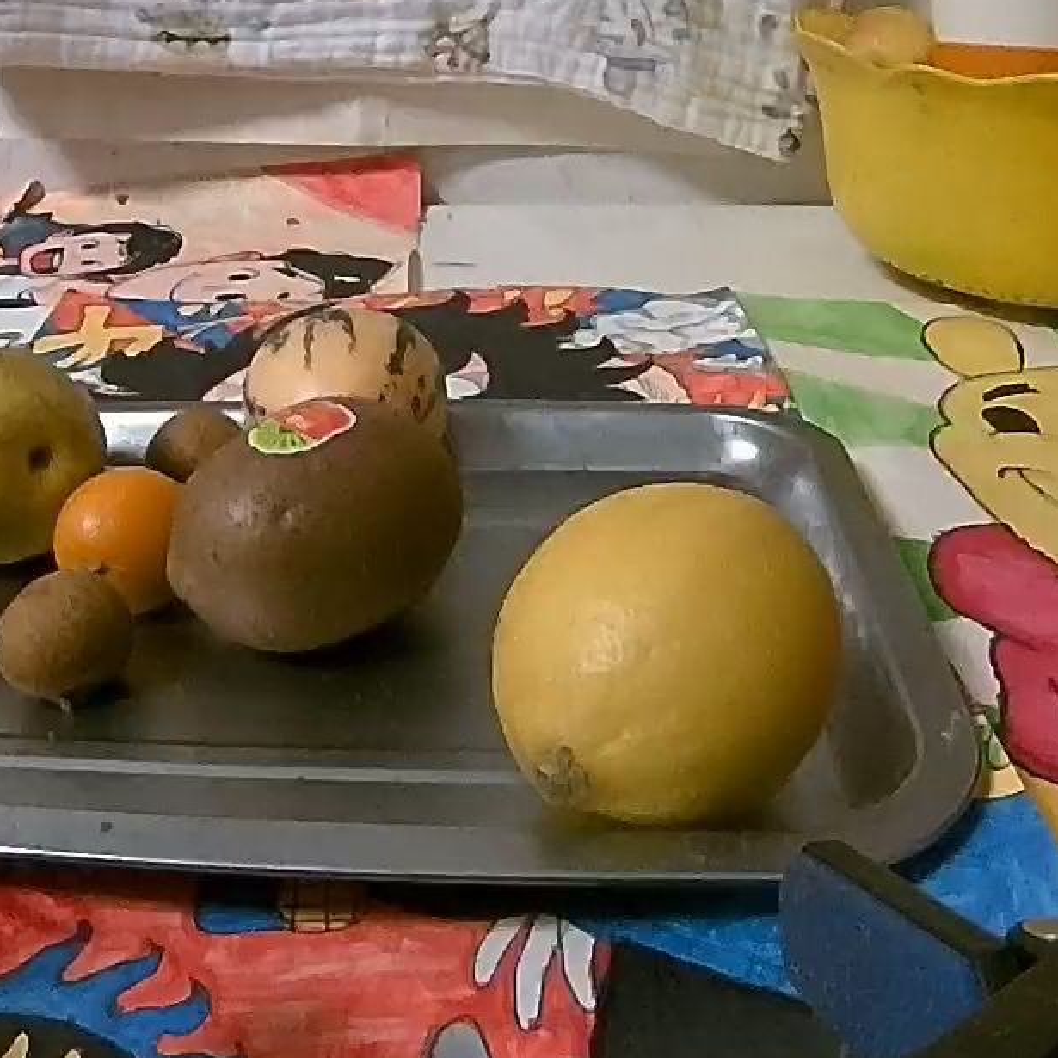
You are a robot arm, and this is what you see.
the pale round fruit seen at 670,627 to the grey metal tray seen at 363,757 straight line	7.7 centimetres
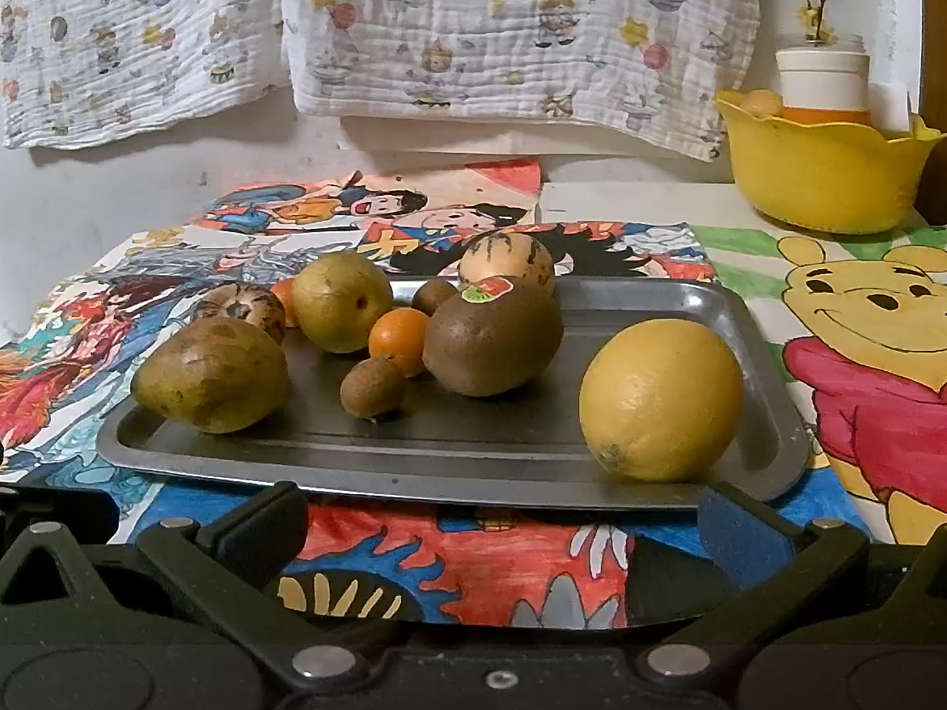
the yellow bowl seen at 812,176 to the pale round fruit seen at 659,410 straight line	32.9 centimetres
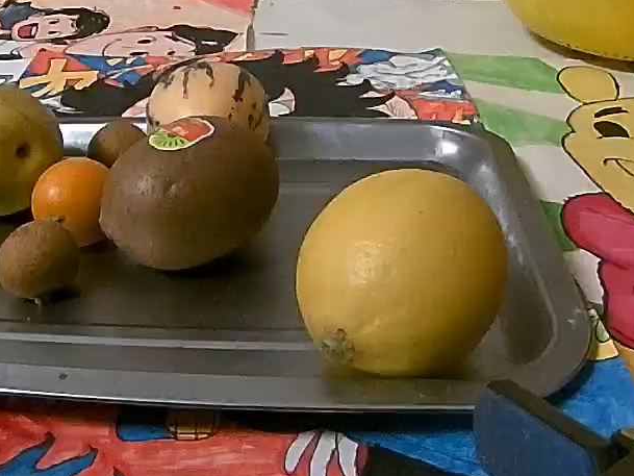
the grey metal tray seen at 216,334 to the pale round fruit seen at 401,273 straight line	7.7 centimetres
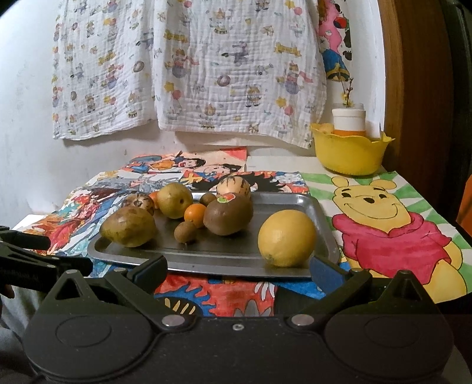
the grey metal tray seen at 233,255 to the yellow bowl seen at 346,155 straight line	33.4 centimetres
